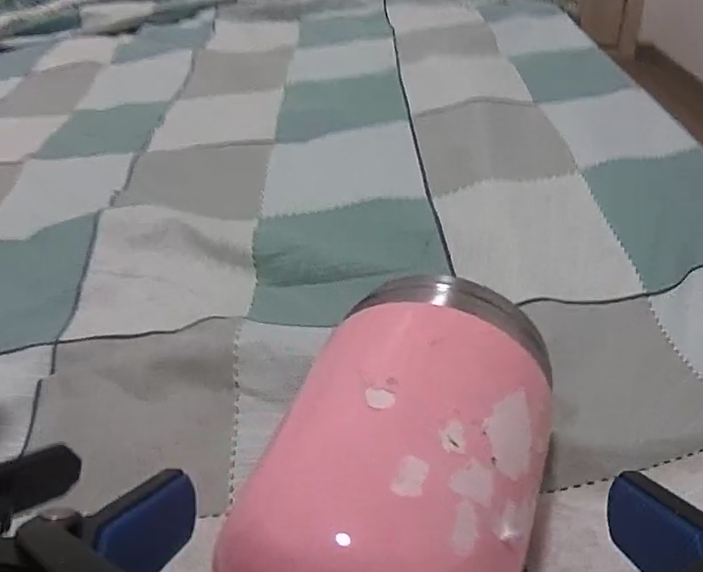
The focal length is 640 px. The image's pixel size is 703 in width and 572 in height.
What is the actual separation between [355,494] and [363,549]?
0.014 meters

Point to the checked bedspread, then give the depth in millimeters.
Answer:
(317, 137), 449 millimeters

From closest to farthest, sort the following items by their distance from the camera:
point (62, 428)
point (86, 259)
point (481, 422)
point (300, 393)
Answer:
point (481, 422) → point (300, 393) → point (62, 428) → point (86, 259)

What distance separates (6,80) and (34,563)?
0.684 m

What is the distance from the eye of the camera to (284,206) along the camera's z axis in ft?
1.238

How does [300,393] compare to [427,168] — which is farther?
[427,168]

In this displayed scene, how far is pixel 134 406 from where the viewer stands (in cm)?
26.0

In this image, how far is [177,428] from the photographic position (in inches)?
9.87

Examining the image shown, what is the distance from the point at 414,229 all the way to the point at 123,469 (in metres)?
0.199

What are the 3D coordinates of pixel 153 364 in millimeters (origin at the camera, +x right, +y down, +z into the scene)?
(-90, 35, 277)

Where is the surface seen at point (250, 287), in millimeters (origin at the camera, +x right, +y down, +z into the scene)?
(-51, 0, 317)

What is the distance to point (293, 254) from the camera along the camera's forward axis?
0.336 metres

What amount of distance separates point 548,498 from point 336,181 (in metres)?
0.246

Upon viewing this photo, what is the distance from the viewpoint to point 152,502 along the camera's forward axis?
115 mm

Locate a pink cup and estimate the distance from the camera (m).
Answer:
(403, 470), 0.145 m

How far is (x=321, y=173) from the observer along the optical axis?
1.330ft

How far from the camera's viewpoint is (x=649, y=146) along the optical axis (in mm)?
398

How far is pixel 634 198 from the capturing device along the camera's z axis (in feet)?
1.162

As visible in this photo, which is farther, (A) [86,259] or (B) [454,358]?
(A) [86,259]
